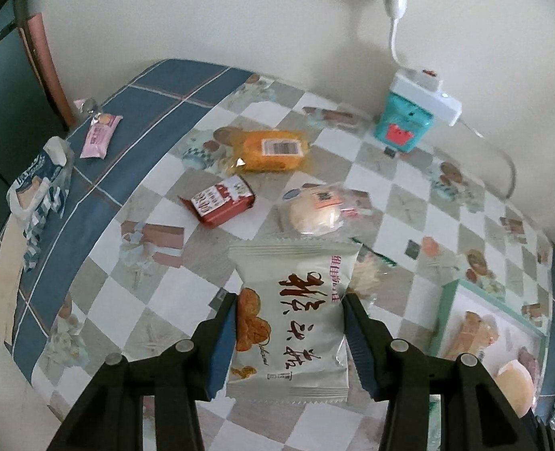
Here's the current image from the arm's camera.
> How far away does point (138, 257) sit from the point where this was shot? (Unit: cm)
26.1 centimetres
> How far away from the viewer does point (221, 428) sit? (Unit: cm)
18.3 centimetres
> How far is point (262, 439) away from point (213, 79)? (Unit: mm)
592 millimetres
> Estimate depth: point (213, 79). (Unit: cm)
43.5 centimetres
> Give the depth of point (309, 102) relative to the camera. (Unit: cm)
41.0 centimetres
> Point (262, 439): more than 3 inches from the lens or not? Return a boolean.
true
